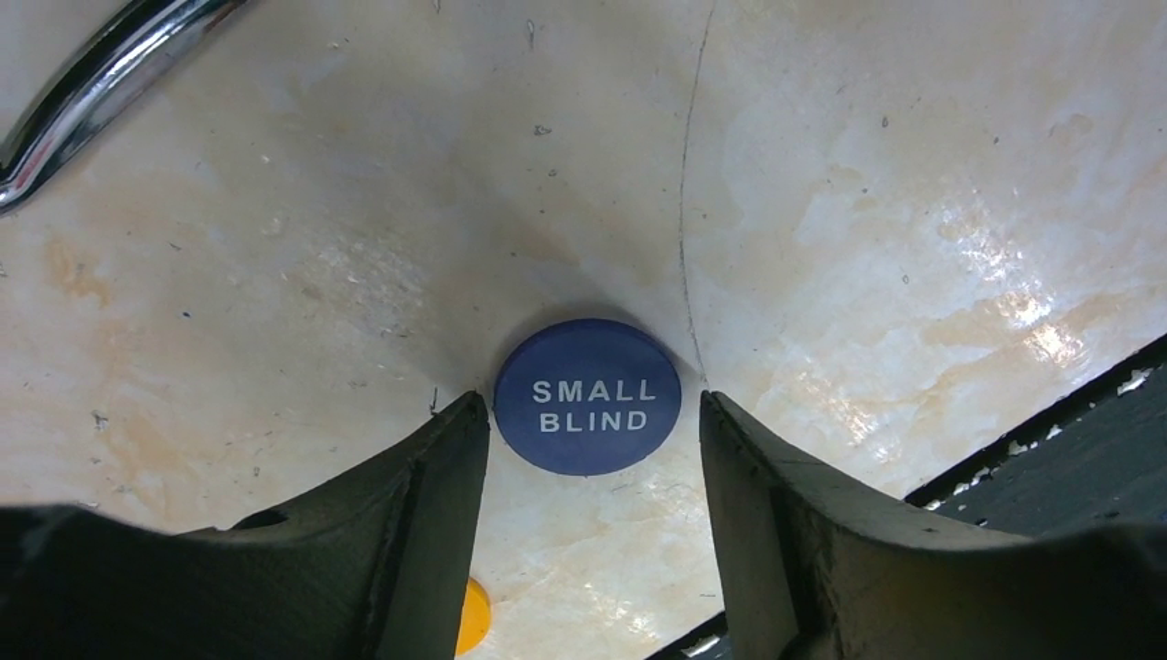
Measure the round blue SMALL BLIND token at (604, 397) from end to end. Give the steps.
Physical size ≈ 4.6 cm
Opposite edges: (494, 397), (680, 397)
Apparent size = 680 - 494 = 186 px
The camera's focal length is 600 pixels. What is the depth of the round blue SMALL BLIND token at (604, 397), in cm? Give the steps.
Depth = focal length · physical size / apparent size = 600 · 4.6 / 186 = 14.8 cm
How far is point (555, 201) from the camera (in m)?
0.127
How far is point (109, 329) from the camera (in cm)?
13.4
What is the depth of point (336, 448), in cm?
15.6
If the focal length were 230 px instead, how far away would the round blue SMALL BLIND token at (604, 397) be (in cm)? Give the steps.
Depth = focal length · physical size / apparent size = 230 · 4.6 / 186 = 5.7 cm
